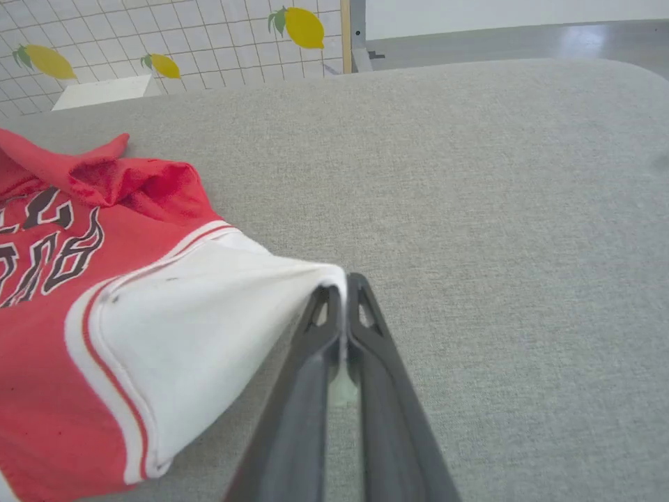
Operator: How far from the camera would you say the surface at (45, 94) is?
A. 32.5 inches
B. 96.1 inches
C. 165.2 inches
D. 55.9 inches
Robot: A.
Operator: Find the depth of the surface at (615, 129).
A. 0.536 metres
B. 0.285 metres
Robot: B.
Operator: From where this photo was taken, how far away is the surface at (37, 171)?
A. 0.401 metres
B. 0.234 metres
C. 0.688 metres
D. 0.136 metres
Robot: B.
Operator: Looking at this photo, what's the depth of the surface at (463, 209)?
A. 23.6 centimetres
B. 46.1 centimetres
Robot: A.
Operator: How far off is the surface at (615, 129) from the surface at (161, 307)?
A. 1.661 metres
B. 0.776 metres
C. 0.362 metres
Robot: C.
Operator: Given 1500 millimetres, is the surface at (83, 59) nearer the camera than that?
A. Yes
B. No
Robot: A.
